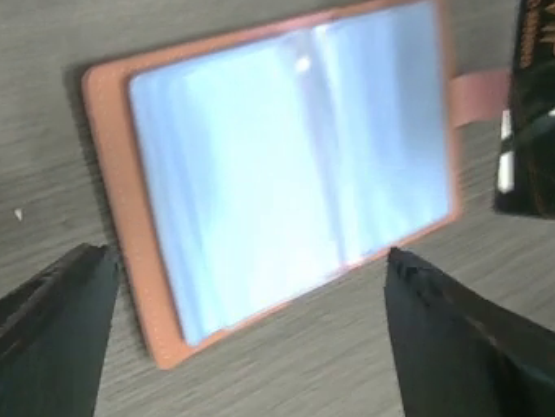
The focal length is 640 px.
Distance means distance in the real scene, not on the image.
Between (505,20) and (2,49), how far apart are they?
0.731 feet

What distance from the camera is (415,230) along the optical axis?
283mm

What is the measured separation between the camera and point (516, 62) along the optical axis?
20.6cm

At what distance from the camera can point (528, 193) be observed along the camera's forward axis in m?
0.221

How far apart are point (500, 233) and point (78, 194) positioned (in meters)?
0.217

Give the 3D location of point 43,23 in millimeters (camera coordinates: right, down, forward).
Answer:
(-68, -53, 180)

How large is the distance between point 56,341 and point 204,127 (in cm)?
11.7

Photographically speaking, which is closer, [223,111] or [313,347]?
[223,111]

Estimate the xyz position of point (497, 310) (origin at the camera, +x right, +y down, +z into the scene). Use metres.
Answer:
(0.035, 0.016, 0.104)

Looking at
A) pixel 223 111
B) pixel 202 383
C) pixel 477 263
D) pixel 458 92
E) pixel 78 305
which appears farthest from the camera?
pixel 477 263

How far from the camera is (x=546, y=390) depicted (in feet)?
0.231

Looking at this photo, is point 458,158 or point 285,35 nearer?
point 285,35

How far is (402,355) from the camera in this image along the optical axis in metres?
0.134

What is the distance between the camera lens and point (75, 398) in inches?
4.65

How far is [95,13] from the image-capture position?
0.188 m

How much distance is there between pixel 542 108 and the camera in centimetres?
20.8

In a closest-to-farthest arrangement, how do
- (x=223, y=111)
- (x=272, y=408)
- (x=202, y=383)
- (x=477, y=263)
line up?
(x=223, y=111), (x=202, y=383), (x=272, y=408), (x=477, y=263)

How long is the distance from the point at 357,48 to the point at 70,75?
109 millimetres

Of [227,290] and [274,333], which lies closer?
[227,290]

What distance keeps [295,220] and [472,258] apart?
11.8 centimetres

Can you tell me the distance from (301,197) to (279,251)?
22mm

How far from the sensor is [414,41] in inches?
10.24

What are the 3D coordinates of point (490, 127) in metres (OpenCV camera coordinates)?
(0.101, -0.038, 0.305)
